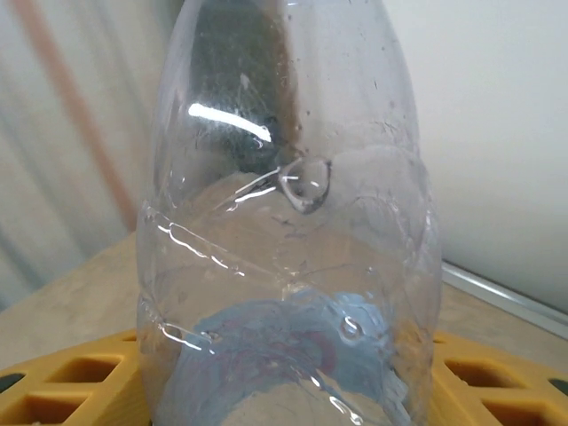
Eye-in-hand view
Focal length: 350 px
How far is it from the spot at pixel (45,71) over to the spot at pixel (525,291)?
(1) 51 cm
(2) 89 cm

2

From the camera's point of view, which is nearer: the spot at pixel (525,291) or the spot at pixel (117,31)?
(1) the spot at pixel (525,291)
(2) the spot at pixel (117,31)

1

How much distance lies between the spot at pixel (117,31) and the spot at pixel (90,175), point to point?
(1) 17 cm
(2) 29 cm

2

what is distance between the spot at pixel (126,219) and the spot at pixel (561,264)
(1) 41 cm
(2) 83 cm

2

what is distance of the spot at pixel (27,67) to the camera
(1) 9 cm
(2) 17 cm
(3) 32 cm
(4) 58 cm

4

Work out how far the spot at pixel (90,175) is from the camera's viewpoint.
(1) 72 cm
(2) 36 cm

1

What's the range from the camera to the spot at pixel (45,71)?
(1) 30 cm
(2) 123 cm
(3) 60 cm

3

